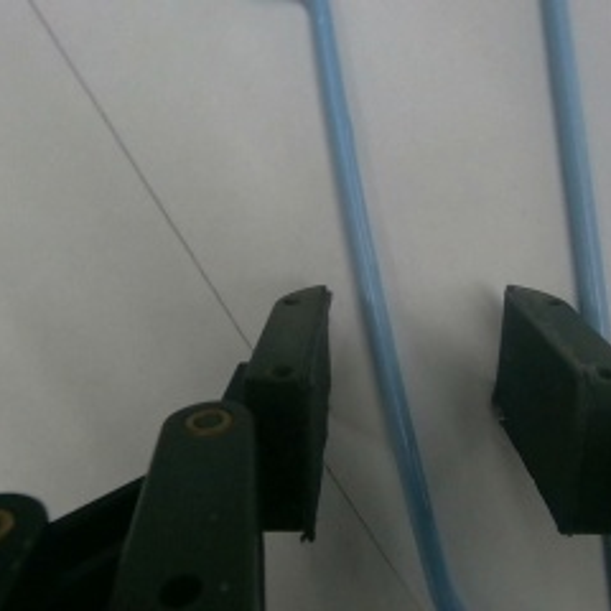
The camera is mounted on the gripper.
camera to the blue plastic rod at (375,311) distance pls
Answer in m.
From the viewpoint of this photo, the blue plastic rod at (375,311) is 0.113m away.

